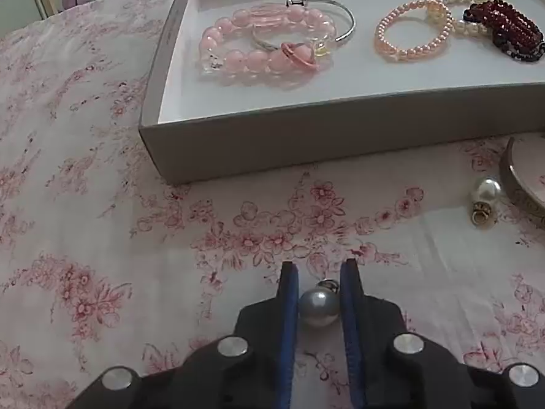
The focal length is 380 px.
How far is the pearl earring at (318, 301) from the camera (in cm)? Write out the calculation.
Physical size ≈ 1.5 cm
Endpoints: (318, 282), (320, 327)
Size in the image = √((320 - 318)² + (327 - 282)²) = 45 px
Distance from the camera = focal length × physical size / size in the image = 380 × 1.5 / 45 = 12.7 cm
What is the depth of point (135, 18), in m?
0.278
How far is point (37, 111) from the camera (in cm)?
20.5
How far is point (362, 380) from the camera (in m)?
0.069
